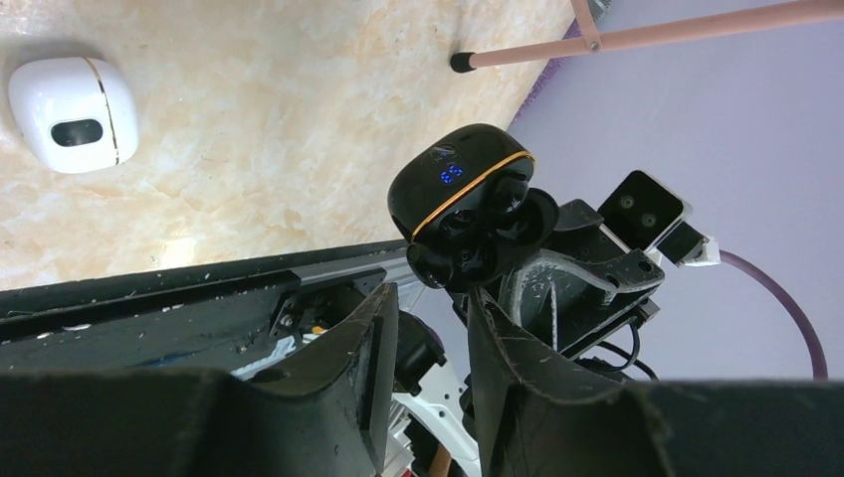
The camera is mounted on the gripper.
the charging case at (x=72, y=101) lateral offset relative to the gripper	Left by 15.5 centimetres
the black earbud at (x=432, y=267) fingertip range	1.0 centimetres
remaining fingertip advance to the charging case at (x=72, y=101)	8.2 centimetres
